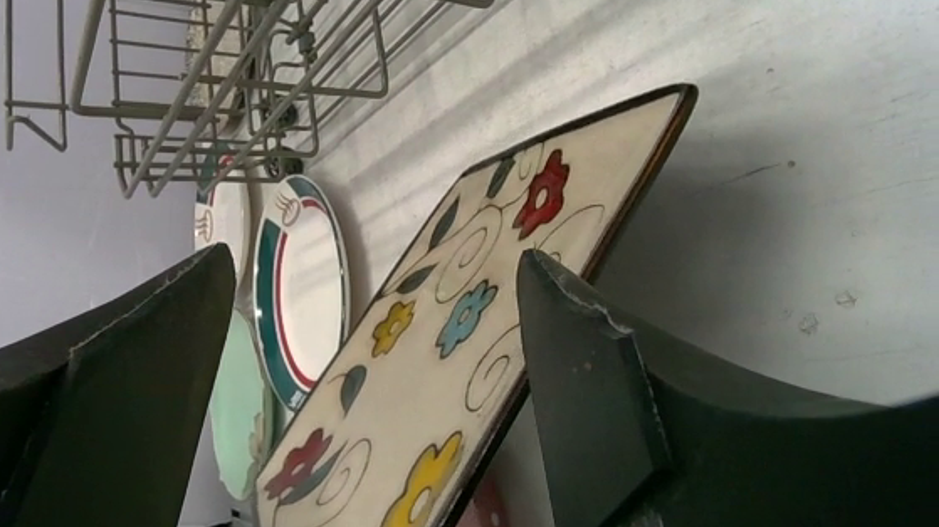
remaining TCP advance to the white plate at <303, 271>? I need it in millimetres. Roughly is fine.
Answer: 232 millimeters
To center the gripper on the white plate at <303, 271>, go left or right?
Answer: left
